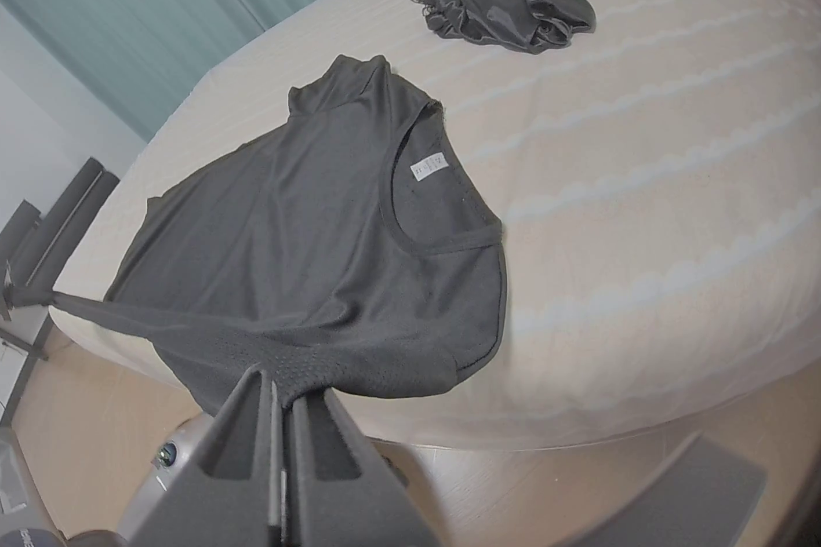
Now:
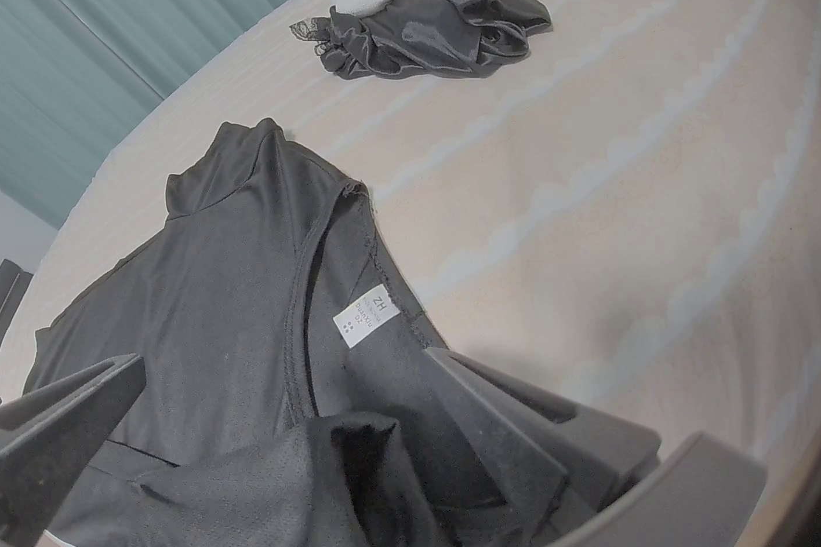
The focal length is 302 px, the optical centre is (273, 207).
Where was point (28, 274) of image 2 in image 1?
[110, 173]
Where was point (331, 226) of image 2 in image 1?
[416, 124]
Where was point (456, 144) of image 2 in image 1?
[502, 90]
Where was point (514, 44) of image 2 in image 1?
[560, 36]
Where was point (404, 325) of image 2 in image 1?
[450, 171]
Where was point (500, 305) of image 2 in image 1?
[502, 167]
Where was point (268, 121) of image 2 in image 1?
[381, 58]
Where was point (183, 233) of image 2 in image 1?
[304, 126]
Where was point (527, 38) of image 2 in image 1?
[572, 34]
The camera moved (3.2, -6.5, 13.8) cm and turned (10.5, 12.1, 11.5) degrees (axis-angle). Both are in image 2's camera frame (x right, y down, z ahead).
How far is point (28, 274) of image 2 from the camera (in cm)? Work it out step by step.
Same point in image 1: (110, 173)
Lens distortion: too large to triangulate
Depth by eye ~ 190.9 cm
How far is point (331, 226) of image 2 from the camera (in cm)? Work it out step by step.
Same point in image 1: (416, 124)
Lens distortion: too large to triangulate
Depth by eye ~ 19.7 cm
